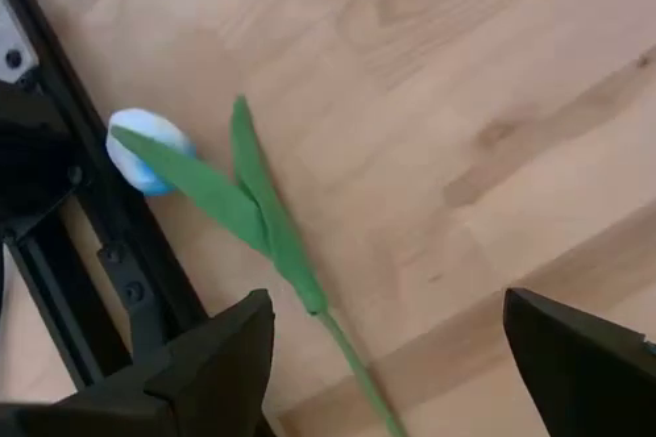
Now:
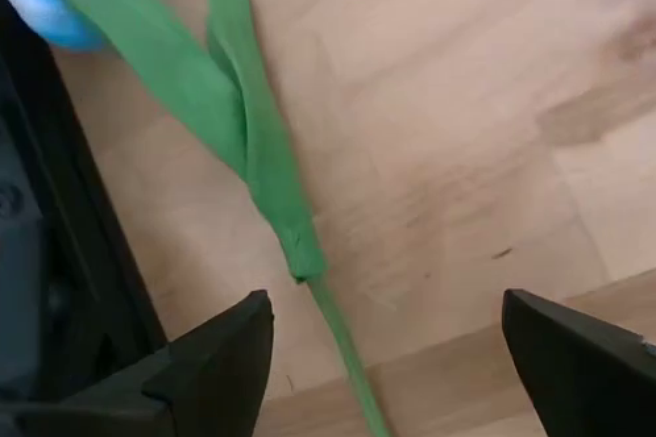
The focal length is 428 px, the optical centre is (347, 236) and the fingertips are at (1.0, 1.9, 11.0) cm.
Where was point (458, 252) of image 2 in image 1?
[409, 281]
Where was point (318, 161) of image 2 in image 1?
[314, 238]
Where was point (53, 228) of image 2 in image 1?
[164, 305]
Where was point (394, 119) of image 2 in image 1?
[357, 205]
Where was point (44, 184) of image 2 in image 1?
[153, 278]
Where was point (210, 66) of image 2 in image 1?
[242, 195]
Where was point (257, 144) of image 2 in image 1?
[274, 233]
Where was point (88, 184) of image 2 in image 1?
[177, 273]
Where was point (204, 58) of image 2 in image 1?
[238, 191]
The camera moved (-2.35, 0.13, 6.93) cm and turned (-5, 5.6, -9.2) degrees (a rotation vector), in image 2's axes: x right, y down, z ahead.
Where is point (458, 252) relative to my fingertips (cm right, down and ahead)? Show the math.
Match in image 1: (409, 281)
Lens distortion: small
Corrected for the turn = (409, 281) rotated by (5, -5.6, 9.2) degrees = (362, 249)
Disparity in x = 362 - 458 = -96 px
Pixels from centre = 362 - 347 = 15 px
Depth = (focal length * move right - pixels from centre * move ahead) / disparity = (428 * (-2.35) - 15 * 6.93) / (-96) = (-1005.8 - 103.95) / (-96) = -1109.75 / (-96) = 11.6 cm
Right of the camera = (x - centre x) * depth / focal length = (458 - 347) * 11.6 / 428 = 3.0 cm
Down from the camera = (y - centre y) * depth / focal length = (252 - 236) * 11.6 / 428 = 0.4 cm
From the fingertips = (right, down, depth) - fingertips = (3.0, 0.4, 11.6) - (1.0, 1.9, 11.0) = (2.0, -1.5, 0.6) cm
Between the fingers? maybe
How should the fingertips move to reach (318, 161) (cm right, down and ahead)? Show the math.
Match in image 1: (314, 238)
Lens distortion: small
Corrected for the turn = (314, 238) rotated by (5, -5.6, 9.2) degrees = (275, 192)
Disparity in x = 275 - 318 = -43 px
Pixels from centre = 275 - 347 = -72 px
Depth = (focal length * move right - pixels from centre * move ahead) / disparity = (428 * (-2.35) - (-72) * 6.93) / (-43) = (-1005.8 - (-498.96)) / (-43) = -506.84 / (-43) = 11.8 cm
Right of the camera = (x - centre x) * depth / focal length = (318 - 347) * 11.8 / 428 = -0.8 cm
Down from the camera = (y - centre y) * depth / focal length = (161 - 236) * 11.8 / 428 = -2.1 cm
From the fingertips = (right, down, depth) - fingertips = (-0.8, -2.1, 11.8) - (1.0, 1.9, 11.0) = (-1.8, -4.0, 0.8) cm
Between the fingers? no
